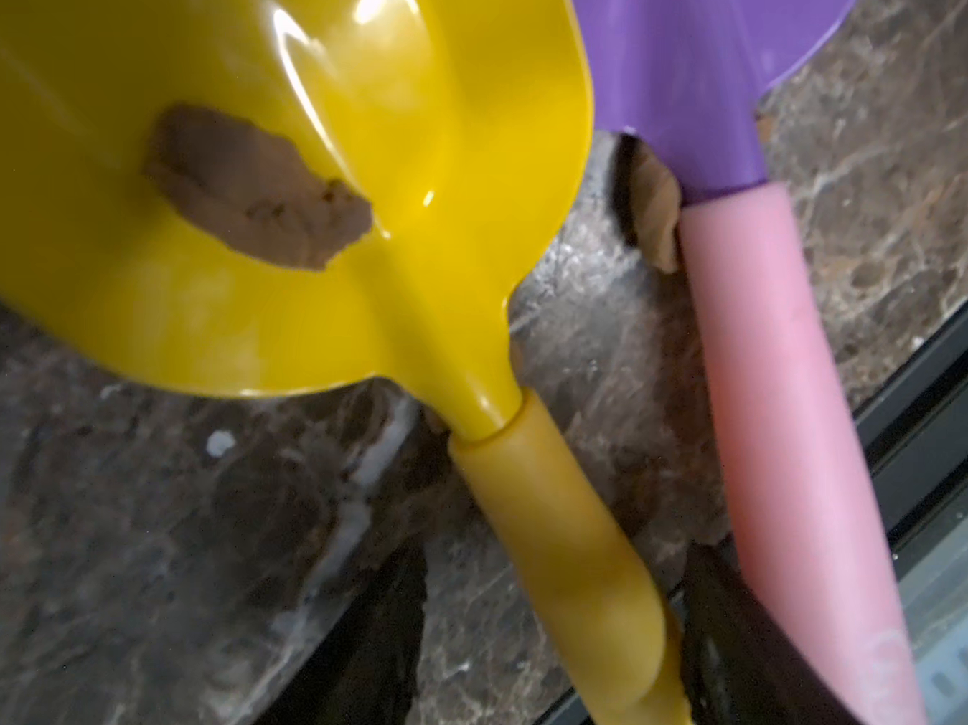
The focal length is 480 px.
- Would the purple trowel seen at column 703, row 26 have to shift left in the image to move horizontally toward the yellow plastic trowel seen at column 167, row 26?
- Yes.
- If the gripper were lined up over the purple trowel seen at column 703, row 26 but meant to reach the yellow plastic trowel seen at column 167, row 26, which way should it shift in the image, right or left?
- Left.
